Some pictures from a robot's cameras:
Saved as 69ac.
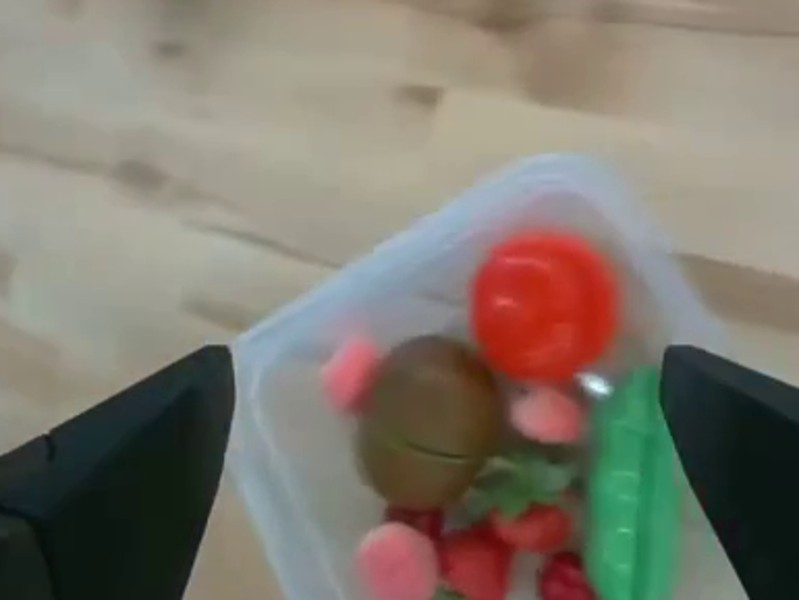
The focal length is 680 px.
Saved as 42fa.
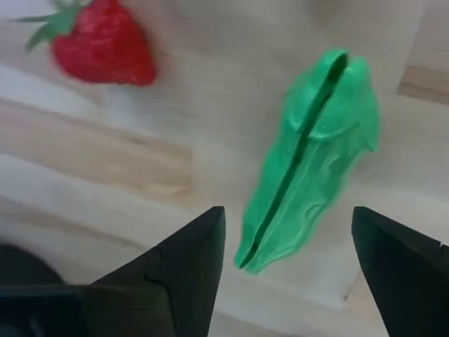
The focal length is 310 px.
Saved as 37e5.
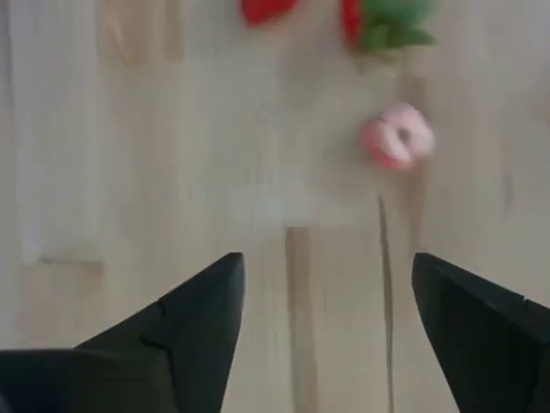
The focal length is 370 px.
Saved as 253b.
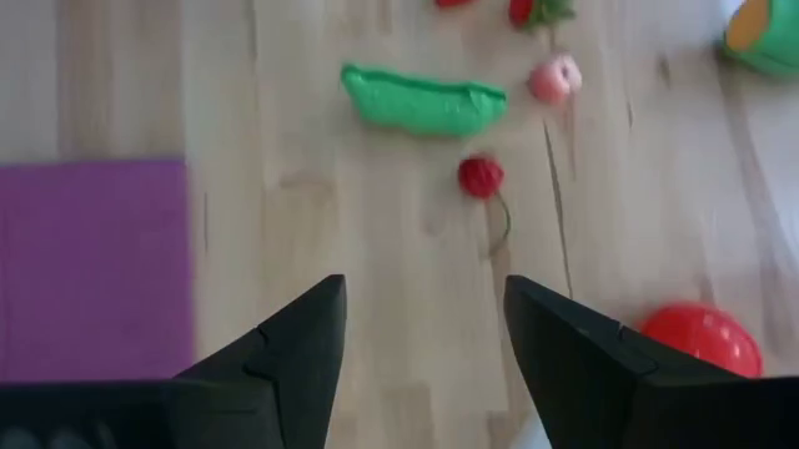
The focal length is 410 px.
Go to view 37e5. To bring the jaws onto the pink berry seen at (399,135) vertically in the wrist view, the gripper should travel 3.0 centimetres up.
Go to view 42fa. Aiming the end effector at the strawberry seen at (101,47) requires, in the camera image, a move up.
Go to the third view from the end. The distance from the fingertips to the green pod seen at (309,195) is 1.1 centimetres.
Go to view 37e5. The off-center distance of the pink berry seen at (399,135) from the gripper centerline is 2.7 centimetres to the right.
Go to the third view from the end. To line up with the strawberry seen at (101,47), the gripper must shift left.
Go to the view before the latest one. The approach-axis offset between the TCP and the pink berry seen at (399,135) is 5.1 centimetres.
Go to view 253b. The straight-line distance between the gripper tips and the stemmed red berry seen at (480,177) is 13.5 centimetres.
